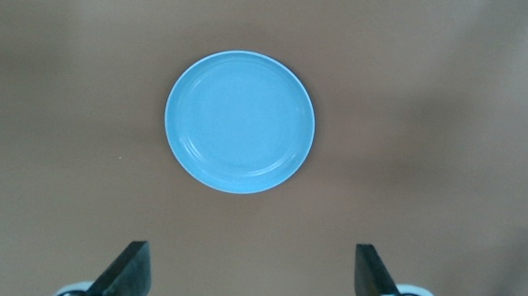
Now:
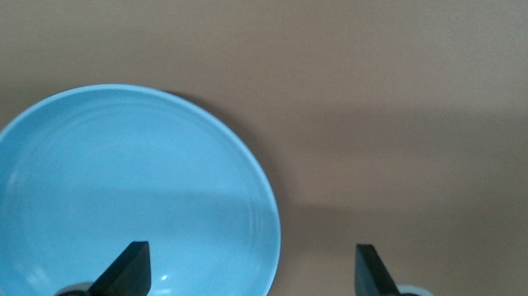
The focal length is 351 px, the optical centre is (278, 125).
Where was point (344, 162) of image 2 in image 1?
[347, 94]
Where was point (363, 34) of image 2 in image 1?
[360, 30]
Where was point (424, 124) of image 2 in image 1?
[388, 76]
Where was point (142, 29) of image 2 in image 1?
[251, 22]
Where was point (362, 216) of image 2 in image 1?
[354, 122]
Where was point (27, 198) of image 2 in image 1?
[186, 106]
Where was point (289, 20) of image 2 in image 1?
[325, 21]
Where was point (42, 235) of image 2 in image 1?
[191, 126]
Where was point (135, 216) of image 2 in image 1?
[239, 117]
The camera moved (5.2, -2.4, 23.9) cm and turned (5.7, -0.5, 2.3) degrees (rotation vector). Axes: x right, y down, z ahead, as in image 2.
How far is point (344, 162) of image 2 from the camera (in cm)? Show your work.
Match in image 1: (347, 94)
Lens distortion: small
With the camera's turn undone = (347, 94) rotated by (-5.7, 0.5, -2.3) degrees = (349, 126)
Disparity in y = 126 − 162 = -36 px
Pixels from centre = 126 − 125 = 1 px
Depth = (focal length × move down − pixels from centre × move ahead) / disparity = (351 × (-2.4) − 1 × 23.9) / (-36) = (-842.4 − 23.9) / (-36) = -866.3 / (-36) = 24.1 cm
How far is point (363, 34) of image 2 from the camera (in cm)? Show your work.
Match in image 1: (360, 30)
Lens distortion: small
With the camera's turn undone = (360, 30) rotated by (-5.7, 0.5, -2.3) degrees = (358, 63)
Disparity in y = 63 − 34 = 29 px
Pixels from centre = 63 − 125 = -62 px
Depth = (focal length × move down − pixels from centre × move ahead) / disparity = (351 × (-2.4) − (-62) × 23.9) / 29 = (-842.4 − (-1481.8)) / 29 = 639.4 / 29 = 22.0 cm
